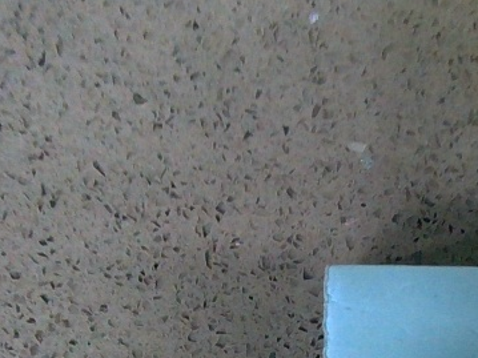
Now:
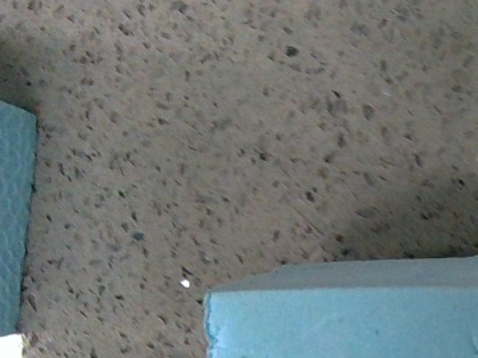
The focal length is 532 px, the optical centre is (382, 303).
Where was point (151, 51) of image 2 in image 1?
out of view
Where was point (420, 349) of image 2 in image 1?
moved
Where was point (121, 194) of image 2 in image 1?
out of view
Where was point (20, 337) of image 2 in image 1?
out of view
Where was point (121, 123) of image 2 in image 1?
out of view
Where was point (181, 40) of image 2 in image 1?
out of view
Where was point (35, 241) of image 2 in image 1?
out of view
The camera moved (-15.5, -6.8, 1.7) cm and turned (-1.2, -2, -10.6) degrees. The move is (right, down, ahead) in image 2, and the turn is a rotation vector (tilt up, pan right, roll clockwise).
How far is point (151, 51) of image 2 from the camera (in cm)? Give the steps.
In image 1: out of view, so can't triangulate
Estimated depth ≈ 12.8 cm
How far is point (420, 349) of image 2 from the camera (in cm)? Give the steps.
In image 1: it moved, so can't triangulate
Estimated depth ≈ 5.9 cm
